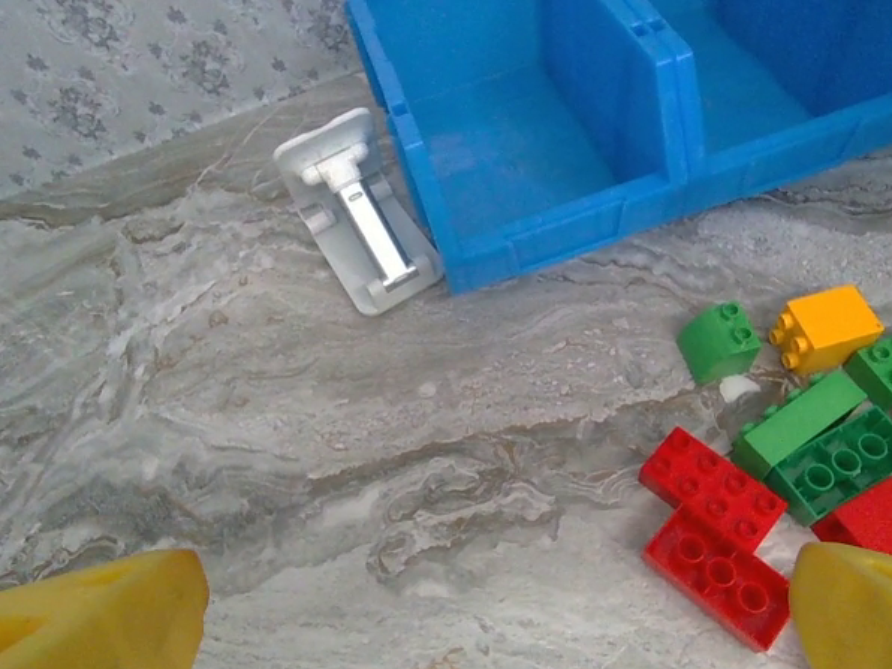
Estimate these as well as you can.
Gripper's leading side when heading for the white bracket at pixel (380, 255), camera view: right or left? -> left
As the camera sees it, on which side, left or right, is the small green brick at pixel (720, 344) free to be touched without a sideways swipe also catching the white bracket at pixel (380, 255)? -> right
